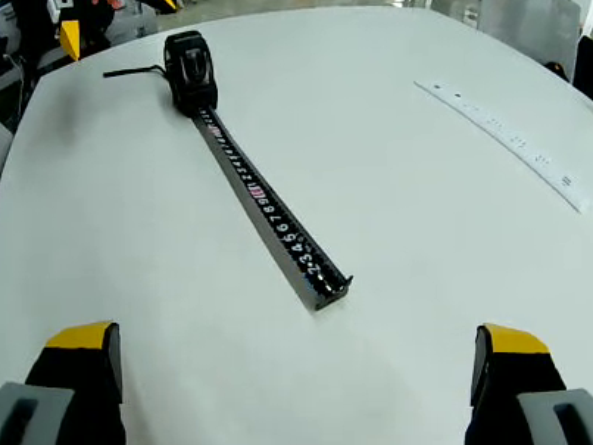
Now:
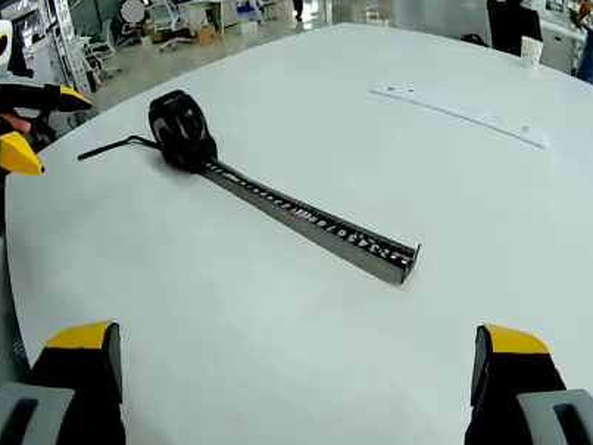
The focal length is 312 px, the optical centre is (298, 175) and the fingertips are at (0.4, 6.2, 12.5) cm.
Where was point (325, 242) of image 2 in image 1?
[263, 232]
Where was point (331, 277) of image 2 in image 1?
[256, 275]
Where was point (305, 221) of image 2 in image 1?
[254, 201]
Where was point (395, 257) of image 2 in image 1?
[322, 279]
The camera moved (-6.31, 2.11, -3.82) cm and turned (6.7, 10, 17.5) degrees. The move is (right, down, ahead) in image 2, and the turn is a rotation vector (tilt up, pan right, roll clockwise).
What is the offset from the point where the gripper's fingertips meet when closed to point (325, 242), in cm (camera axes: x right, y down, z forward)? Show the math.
Same point in image 1: (263, 232)
Lens distortion: small
With the camera's turn undone = (263, 232) rotated by (-6.7, -10, -17.5) degrees = (231, 290)
Parallax in x = 231 - 325 = -94 px
Pixels from centre = 231 - 298 = -67 px
Depth = (focal length * move right - pixels from centre * move ahead) / parallax = (312 * (-6.31) - (-67) * (-3.82)) / (-94) = (-1968.72 - 255.94) / (-94) = -2224.66 / (-94) = 23.7 cm
Right of the camera: about 2.2 cm
Down from the camera: about 5.2 cm
From the fingertips = (right, down, depth) - fingertips = (2.2, 5.2, 23.7) - (0.4, 6.2, 12.5) = (1.8, -1.0, 11.2) cm
If I closed now, would that point be between the fingertips? no
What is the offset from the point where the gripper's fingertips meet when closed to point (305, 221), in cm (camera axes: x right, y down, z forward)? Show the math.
Same point in image 1: (254, 201)
Lens distortion: small
With the camera's turn undone = (254, 201) rotated by (-6.7, -10, -17.5) degrees = (212, 261)
Parallax in x = 212 - 305 = -93 px
Pixels from centre = 212 - 298 = -86 px
Depth = (focal length * move right - pixels from centre * move ahead) / parallax = (312 * (-6.31) - (-86) * (-3.82)) / (-93) = (-1968.72 - 328.52) / (-93) = -2297.24 / (-93) = 24.7 cm
Right of the camera = (x - centre x) * depth / focal length = (305 - 298) * 24.7 / 312 = 0.6 cm
Down from the camera = (y - centre y) * depth / focal length = (221 - 175) * 24.7 / 312 = 3.6 cm
From the fingertips = (right, down, depth) - fingertips = (0.6, 3.6, 24.7) - (0.4, 6.2, 12.5) = (0.2, -2.6, 12.2) cm
If I closed now, would that point be between the fingertips? no
